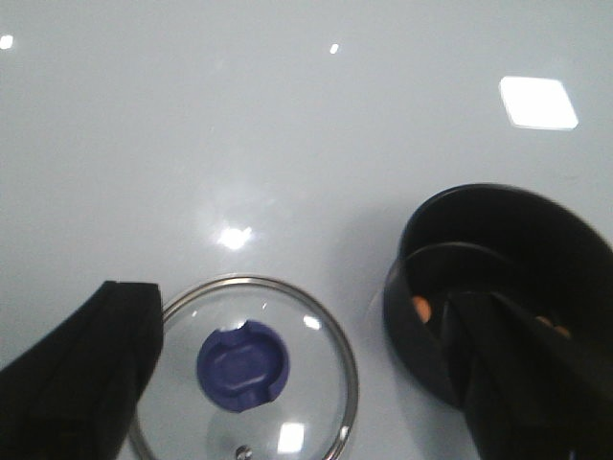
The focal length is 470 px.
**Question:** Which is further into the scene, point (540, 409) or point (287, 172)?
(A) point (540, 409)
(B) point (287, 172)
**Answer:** B

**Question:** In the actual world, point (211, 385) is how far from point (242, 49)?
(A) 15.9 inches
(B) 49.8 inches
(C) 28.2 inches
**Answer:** A

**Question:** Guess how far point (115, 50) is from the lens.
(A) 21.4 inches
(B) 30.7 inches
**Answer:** A

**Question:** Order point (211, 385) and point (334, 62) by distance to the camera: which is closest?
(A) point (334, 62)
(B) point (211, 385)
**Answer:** B

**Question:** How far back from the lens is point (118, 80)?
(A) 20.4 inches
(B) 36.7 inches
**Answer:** A

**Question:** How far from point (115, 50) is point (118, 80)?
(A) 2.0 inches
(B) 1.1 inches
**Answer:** A

